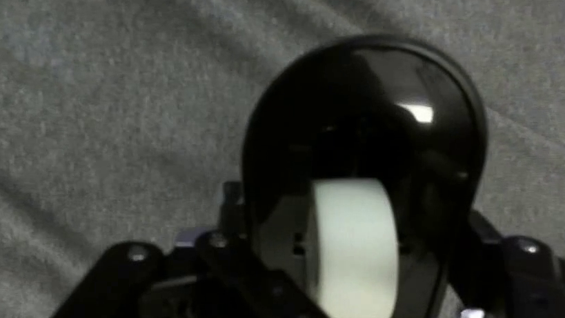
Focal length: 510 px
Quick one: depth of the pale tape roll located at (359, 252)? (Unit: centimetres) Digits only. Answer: 13.9
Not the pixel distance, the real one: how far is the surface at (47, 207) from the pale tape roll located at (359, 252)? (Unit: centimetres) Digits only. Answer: 18.9
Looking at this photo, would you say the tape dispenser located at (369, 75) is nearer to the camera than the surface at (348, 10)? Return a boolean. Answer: true
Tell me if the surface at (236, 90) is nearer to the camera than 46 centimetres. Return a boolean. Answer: true
